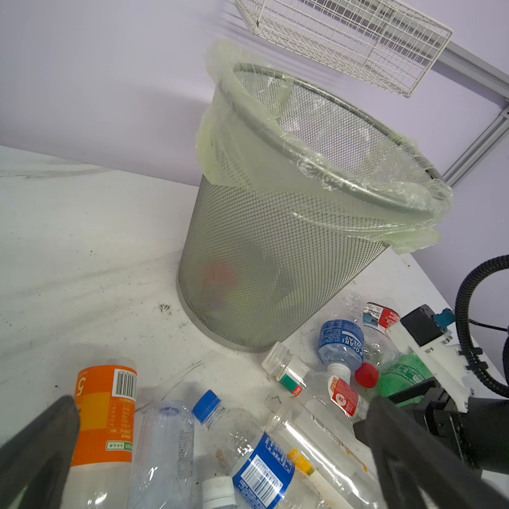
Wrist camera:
<question>Advance the TCP 48 cm along its approach direction: would it remain short of the bin at (266, 247)? Yes or no?</question>
<answer>no</answer>
<question>Relative to the gripper's current aim, how far over and up or down is the orange-label bottle at (102, 419)?</question>
<answer>left: 11.0 cm, down: 15.3 cm</answer>
<question>From the fingertips, how far forward (along the gripper axis) is the orange-label bottle at (102, 419)?</question>
<answer>10.2 cm</answer>
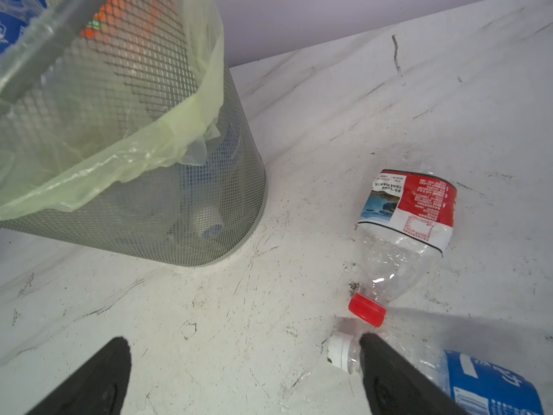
<question>Advance the TCP 7.2 cm along its approach direction: would it remain short of the red-capped bottle at (404, 224)? Yes or no?</question>
<answer>yes</answer>
<question>Relative to the gripper's current aim, how far over and up or down is the white-capped bottle at (483, 388)?</question>
<answer>right: 17.1 cm, down: 9.4 cm</answer>
<question>From the fingertips, how far forward (along the gripper axis) is the white-capped bottle at (483, 388)?</question>
<answer>4.0 cm</answer>
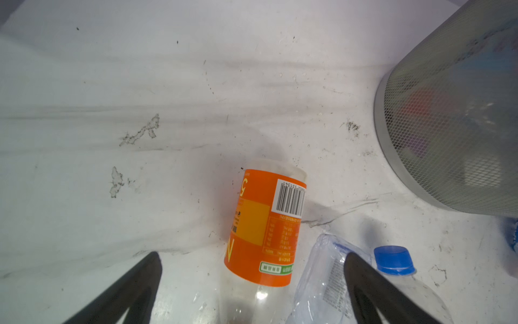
<question>Advance the TCP 2 cm along its approach direction: would it remain short of the orange-labelled bottle at (263, 224)? Yes or no?</question>
<answer>yes</answer>
